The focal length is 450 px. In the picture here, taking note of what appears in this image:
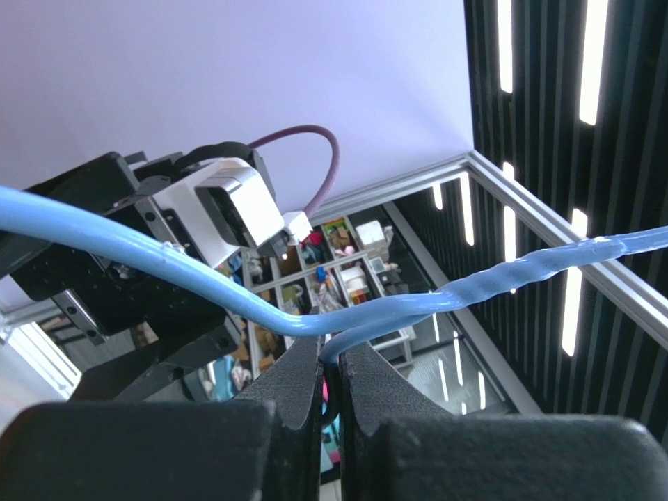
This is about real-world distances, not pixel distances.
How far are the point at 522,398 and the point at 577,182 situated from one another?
2.400m

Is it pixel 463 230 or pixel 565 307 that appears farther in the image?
pixel 463 230

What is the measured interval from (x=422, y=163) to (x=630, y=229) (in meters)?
1.844

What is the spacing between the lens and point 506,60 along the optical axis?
2763 mm

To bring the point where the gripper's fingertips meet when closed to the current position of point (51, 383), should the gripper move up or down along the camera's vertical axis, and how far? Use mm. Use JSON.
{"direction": "down", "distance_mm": 242}

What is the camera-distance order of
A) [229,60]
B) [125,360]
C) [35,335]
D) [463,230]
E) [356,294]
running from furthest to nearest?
[356,294]
[463,230]
[35,335]
[229,60]
[125,360]

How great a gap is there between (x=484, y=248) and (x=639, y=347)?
1.830 metres

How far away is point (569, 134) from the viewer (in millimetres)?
2446

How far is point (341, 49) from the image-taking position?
0.706 meters

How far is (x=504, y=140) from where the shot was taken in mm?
3155

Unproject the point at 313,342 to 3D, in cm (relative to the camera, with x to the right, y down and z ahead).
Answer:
(-0.5, 2.2, 11.0)

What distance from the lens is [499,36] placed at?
2749mm

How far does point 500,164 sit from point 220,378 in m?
2.954

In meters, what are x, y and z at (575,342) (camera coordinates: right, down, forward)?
(1.655, 0.633, 3.065)

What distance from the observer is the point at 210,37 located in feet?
2.146

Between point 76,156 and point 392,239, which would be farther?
point 392,239

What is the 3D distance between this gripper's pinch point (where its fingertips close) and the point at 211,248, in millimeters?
156

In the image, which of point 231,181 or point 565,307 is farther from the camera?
point 565,307

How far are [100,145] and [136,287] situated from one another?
1.714ft

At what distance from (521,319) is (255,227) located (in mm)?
4026

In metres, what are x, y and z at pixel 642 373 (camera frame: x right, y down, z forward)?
(1.796, 0.715, 2.585)

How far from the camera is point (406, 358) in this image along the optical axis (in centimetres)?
472.0

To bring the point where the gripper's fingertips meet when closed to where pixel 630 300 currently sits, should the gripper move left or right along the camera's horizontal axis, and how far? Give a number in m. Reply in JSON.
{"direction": "right", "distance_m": 0.342}

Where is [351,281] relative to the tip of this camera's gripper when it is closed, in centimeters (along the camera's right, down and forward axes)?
(20.3, 34.9, 522.3)

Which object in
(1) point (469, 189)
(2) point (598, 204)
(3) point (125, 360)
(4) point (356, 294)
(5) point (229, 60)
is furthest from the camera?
(4) point (356, 294)

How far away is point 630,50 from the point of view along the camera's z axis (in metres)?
1.837

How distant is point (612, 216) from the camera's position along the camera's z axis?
2.251 m
